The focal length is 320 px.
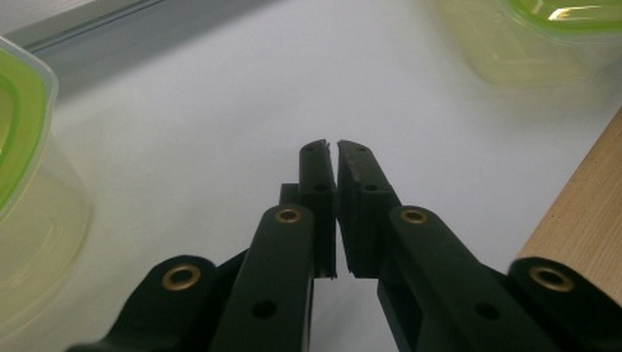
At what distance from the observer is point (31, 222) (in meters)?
0.131

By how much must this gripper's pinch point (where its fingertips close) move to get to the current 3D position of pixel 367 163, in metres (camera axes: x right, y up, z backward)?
(0.007, 0.010, 0.013)

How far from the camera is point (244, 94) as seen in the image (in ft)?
0.577

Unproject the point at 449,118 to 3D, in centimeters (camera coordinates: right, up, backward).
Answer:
(8.1, 3.3, -18.3)

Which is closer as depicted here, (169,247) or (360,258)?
(360,258)

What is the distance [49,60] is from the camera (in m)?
0.173

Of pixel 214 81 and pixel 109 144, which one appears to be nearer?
pixel 109 144

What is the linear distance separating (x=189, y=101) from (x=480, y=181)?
159 millimetres

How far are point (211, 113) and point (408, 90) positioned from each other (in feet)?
0.375

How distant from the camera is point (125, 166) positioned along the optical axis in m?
0.148

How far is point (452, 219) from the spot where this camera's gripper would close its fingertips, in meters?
0.072

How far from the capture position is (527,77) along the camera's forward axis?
0.206 metres

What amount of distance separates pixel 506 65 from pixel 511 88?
2.1 centimetres

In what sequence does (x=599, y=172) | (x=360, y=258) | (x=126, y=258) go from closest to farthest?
(x=360, y=258), (x=126, y=258), (x=599, y=172)

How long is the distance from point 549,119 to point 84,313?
0.255m

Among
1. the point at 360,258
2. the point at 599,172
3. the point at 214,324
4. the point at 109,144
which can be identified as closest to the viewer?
the point at 214,324

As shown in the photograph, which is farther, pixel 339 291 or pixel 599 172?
pixel 599 172

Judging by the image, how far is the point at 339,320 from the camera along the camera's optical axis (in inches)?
4.97

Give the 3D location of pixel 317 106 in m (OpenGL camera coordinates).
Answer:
(0.005, 0.038, -0.177)

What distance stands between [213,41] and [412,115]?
0.416ft

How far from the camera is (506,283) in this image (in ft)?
0.204

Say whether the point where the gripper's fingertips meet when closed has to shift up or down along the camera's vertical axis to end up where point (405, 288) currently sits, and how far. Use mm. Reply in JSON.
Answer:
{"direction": "down", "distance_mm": 18}

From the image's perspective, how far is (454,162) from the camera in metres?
0.169

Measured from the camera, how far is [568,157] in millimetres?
177

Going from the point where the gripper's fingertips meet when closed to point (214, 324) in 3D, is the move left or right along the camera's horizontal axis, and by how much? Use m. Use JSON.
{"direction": "left", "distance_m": 0.029}

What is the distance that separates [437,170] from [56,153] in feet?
0.612

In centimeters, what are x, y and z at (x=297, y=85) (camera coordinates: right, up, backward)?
(-0.7, 5.1, -18.2)
